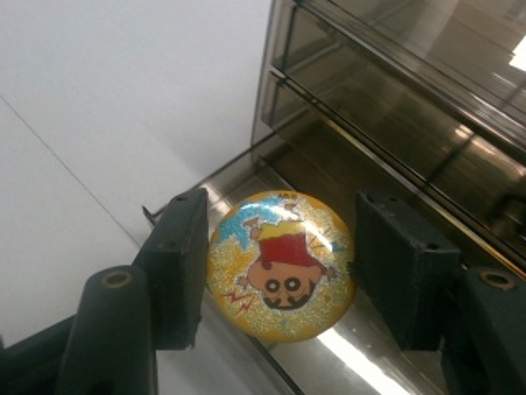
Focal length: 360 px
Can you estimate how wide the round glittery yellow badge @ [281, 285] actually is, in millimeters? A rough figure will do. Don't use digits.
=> Thirty-three millimetres.
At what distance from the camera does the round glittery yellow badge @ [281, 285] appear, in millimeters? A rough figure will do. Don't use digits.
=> Eighty-two millimetres.
